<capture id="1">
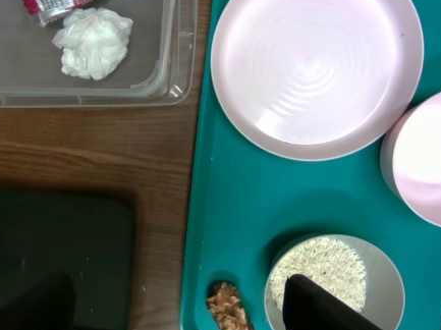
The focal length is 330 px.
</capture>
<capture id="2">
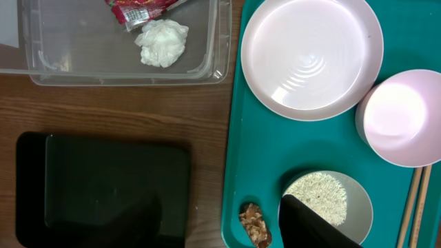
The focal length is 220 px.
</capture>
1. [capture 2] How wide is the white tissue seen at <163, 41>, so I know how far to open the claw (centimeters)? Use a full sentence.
From the image, the width of the white tissue seen at <163, 41> is estimated at 7.2 cm.
